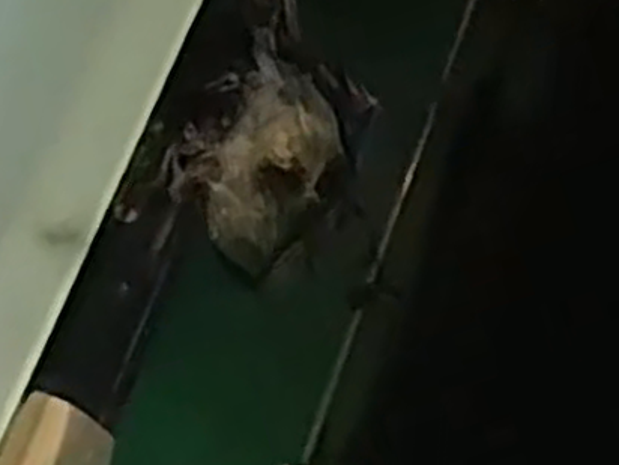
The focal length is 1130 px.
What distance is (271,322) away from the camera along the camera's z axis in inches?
40.99

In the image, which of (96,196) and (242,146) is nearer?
(96,196)

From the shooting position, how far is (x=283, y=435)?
104.3 cm

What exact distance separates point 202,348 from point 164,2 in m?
0.620

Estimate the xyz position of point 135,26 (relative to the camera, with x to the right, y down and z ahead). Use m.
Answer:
(-0.065, -0.078, 0.428)

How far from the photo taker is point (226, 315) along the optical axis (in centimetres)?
102.8

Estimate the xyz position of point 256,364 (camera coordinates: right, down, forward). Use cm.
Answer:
(-4.9, 12.1, 103.5)

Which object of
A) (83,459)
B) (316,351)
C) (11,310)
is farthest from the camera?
(316,351)

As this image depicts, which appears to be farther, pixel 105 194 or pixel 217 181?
pixel 217 181

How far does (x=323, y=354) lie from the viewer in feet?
3.453

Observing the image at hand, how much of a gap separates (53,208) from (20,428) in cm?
8.2

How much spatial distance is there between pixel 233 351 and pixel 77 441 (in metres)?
0.602

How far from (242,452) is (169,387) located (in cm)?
9.4

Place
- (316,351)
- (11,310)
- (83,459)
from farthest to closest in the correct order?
(316,351), (83,459), (11,310)

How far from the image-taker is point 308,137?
46.5 centimetres

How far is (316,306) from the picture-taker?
104.5 cm

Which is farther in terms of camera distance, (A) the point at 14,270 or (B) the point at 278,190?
(B) the point at 278,190

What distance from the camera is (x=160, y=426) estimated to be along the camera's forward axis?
3.290ft

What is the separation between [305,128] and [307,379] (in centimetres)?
61.4

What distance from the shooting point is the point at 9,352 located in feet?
1.272

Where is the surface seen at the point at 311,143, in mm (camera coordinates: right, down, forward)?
(1, -36, 466)

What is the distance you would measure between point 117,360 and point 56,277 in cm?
9.9

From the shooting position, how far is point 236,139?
1.500 ft
